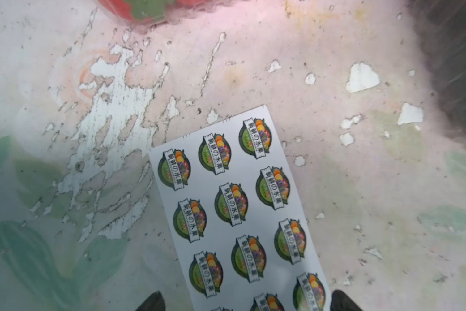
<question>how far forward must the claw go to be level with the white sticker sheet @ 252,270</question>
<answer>That'd be 1.7cm.</answer>
